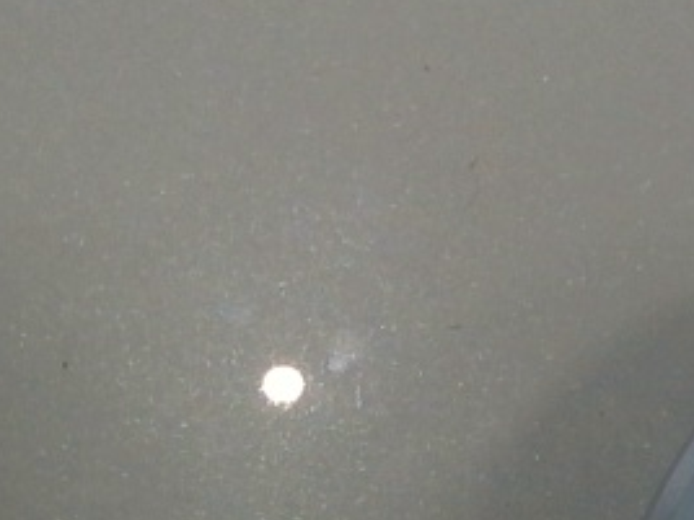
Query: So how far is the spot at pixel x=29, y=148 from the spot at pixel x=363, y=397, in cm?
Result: Straight line: 8 centimeters.
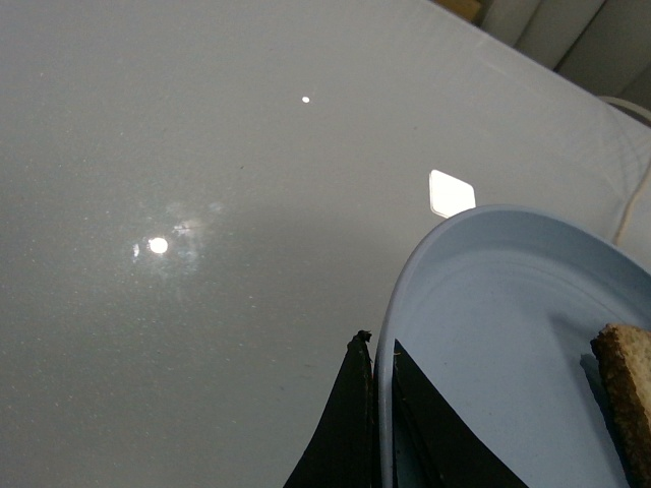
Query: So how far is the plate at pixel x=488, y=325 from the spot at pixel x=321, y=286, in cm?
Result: Straight line: 12 centimeters.
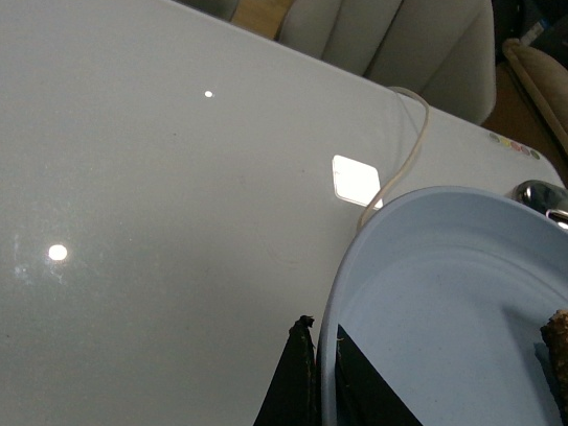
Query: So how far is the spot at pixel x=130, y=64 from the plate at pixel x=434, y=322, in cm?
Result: Straight line: 48 centimeters.
